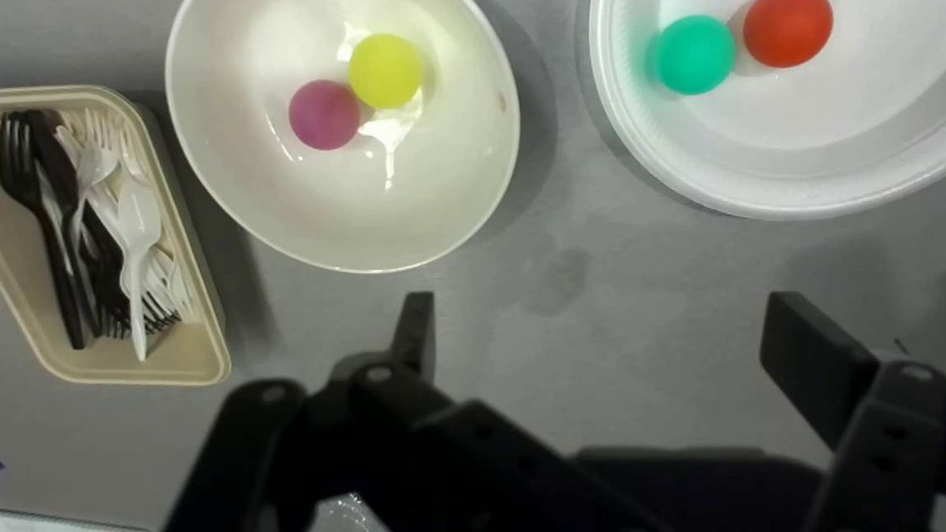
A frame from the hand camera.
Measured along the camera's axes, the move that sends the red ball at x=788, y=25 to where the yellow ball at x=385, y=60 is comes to 19.6 cm left, 1.0 cm down and 2.5 cm forward.
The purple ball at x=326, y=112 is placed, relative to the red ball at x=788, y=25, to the left in this shot.
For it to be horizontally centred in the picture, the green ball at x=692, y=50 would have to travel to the left.
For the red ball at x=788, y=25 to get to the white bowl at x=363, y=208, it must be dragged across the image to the left.
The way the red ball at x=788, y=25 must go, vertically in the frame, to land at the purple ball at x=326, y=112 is down.
